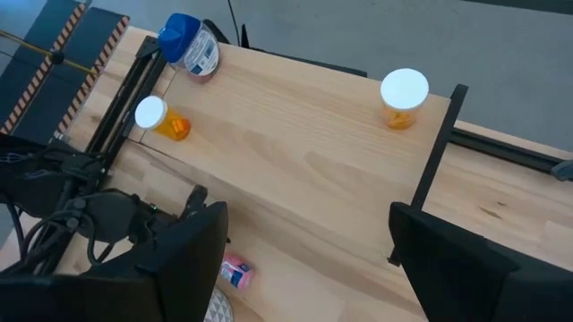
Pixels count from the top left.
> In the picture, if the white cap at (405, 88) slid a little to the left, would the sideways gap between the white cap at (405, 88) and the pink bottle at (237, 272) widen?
no
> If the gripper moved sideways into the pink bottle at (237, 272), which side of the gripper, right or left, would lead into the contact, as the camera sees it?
left
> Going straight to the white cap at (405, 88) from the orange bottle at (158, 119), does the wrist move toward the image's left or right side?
right
